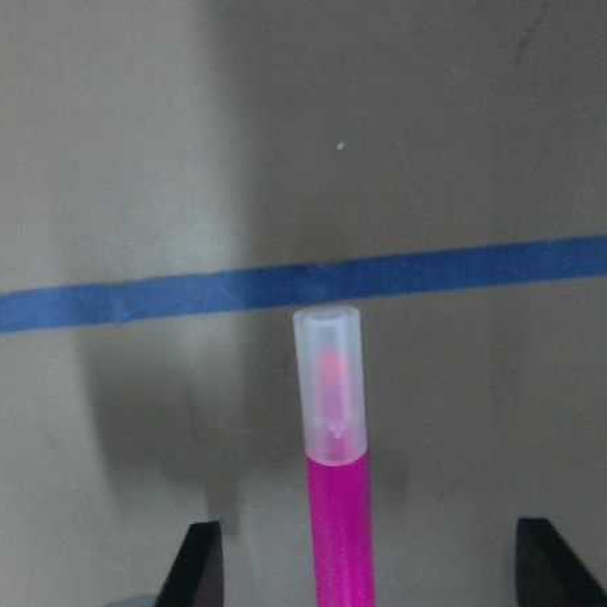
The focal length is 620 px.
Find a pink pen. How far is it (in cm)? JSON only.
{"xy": [325, 330], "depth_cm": 14.8}
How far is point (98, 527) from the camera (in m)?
0.165
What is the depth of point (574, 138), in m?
0.146
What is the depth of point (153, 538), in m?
0.167
